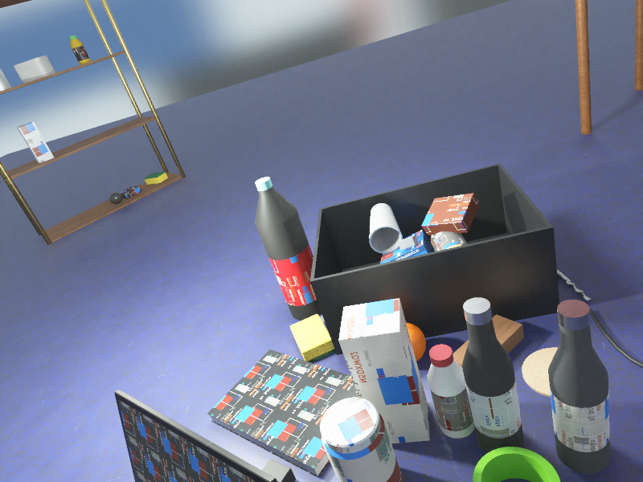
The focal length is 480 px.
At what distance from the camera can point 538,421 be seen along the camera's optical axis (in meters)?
0.658

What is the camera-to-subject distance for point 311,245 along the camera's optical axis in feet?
4.319

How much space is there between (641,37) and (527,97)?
0.421 meters

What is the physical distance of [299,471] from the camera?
0.700m

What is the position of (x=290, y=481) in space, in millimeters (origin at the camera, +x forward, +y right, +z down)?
(679, -44, 342)

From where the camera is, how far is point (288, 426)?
753mm

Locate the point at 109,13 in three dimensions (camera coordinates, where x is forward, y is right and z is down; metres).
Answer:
(2.005, -0.888, -0.956)

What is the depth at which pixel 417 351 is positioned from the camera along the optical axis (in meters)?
0.790

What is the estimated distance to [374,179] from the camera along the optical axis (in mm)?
1599

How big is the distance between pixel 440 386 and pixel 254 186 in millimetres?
1404

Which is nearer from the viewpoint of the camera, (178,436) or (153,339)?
(178,436)

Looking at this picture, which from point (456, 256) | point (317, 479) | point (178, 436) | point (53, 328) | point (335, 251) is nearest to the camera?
point (178, 436)

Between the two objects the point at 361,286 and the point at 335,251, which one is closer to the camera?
the point at 361,286

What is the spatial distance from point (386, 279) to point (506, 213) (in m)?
0.387

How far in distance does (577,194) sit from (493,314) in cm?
49.8

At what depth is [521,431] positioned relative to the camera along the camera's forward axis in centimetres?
62.0

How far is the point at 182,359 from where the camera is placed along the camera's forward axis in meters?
1.027
